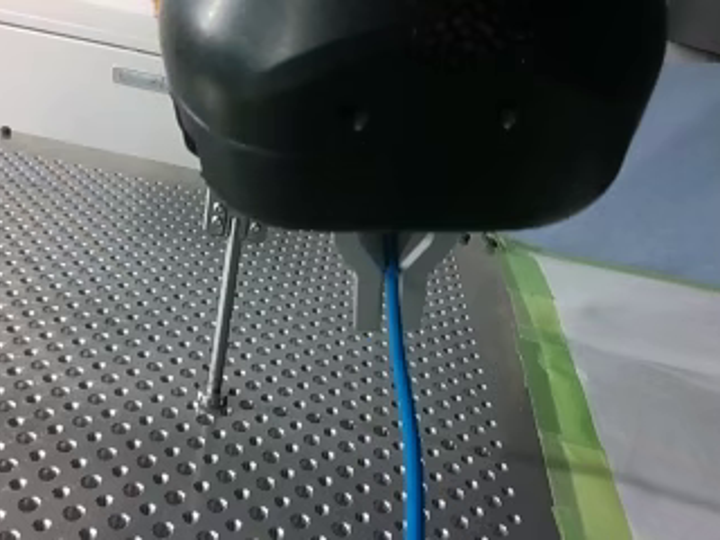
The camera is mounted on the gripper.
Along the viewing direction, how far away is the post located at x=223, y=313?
I'd estimate 372 mm.
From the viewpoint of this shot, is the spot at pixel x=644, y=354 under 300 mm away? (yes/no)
No
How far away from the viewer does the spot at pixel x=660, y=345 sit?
Maybe 610 mm.
